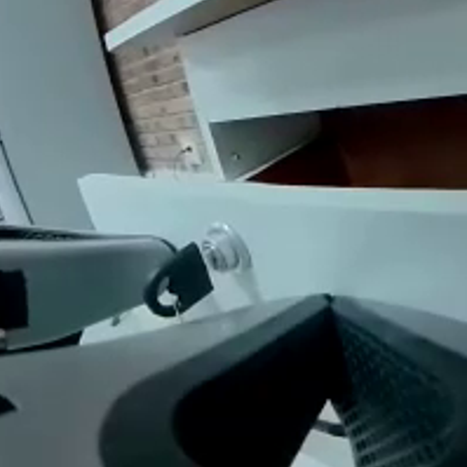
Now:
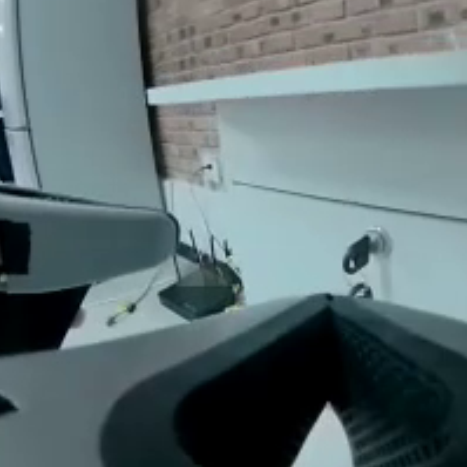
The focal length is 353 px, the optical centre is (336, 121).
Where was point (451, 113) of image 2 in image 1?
out of view
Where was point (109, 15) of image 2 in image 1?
[63, 13]
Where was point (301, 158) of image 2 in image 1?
[273, 75]
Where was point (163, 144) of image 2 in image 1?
[138, 135]
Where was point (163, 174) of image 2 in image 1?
[143, 166]
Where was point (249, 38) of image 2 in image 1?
hidden
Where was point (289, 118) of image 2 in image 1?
[255, 35]
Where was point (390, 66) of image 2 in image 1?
out of view
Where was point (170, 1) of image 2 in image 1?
out of view
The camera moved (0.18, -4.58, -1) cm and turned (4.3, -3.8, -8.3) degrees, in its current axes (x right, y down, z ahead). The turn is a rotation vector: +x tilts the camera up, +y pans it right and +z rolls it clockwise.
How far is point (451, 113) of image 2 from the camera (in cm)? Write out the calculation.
Match in image 1: out of view, so can't triangulate
Depth by eye ≈ 18.7 cm
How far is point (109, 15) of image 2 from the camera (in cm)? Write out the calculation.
Match in image 1: (63, 13)
Lens distortion: too large to triangulate
Depth by eye ≈ 127.5 cm
